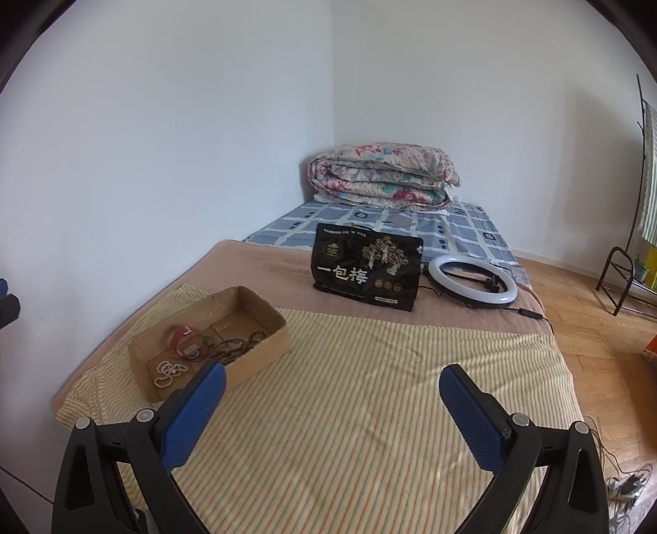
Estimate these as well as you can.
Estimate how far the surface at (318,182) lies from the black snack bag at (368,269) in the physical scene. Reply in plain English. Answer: Somewhere around 85.9 cm.
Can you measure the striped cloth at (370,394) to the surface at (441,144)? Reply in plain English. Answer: The distance is about 157.6 cm.
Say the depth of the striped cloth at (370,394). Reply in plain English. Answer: Around 34.0 cm.
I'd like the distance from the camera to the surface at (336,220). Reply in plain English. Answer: 107.2 cm from the camera.
